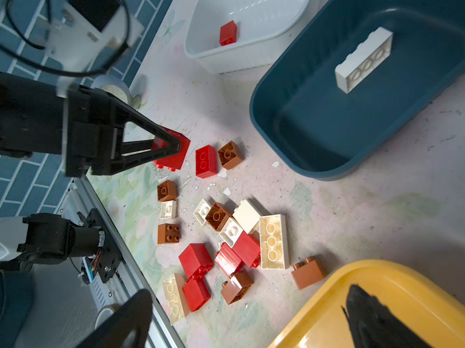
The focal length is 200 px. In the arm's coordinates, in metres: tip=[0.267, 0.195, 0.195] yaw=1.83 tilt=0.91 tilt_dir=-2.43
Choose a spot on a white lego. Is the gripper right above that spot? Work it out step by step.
White lego: pixel (363, 60)
Spot straight below the gripper: (309, 273)
Error right in the image ≈ 0.089 m
Error up in the image ≈ 0.224 m
Image right, in the arm's axes = (cos(yaw), sin(yaw)) = (cos(1.83), sin(1.83)) = (-0.256, 0.967)
Image up, in the arm's axes = (-sin(yaw), cos(yaw)) = (-0.967, -0.256)
Move = error right × image right + error up × image up = 0.089 × (-0.256, 0.967) + 0.224 × (-0.967, -0.256) = (-0.239, 0.029) m
New position = tip + move = (0.267, 0.195) + (-0.239, 0.029) = (0.028, 0.224) m
Distance to move = √((-0.239)² + 0.029²) = 0.241 m
Lined up (within 0.02 m)? 0.241 ≥ 0.02, so no
